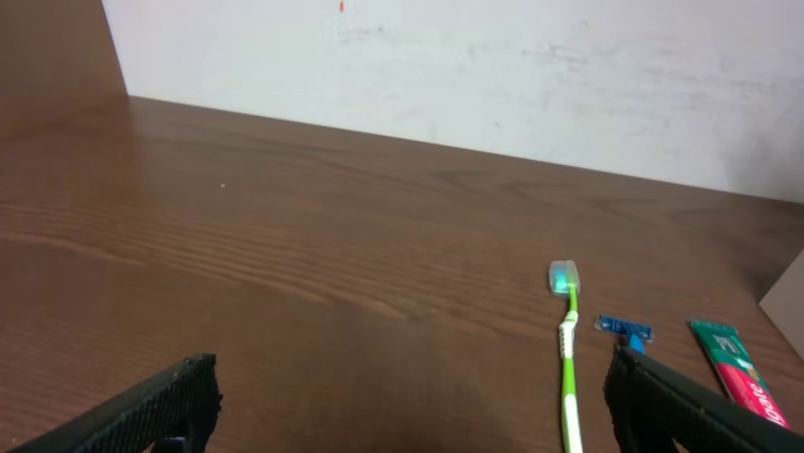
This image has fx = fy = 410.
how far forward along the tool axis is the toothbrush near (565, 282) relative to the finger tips 0.228m
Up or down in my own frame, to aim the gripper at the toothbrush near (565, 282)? down
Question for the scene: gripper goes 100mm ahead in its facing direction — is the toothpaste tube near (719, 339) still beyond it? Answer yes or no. yes
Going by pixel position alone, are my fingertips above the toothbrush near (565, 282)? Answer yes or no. no
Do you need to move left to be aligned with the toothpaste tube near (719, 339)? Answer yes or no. no
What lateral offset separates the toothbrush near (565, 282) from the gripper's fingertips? right 0.140m
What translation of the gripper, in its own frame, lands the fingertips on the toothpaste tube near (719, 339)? right 0.246m, down 0.145m, forward 0.175m
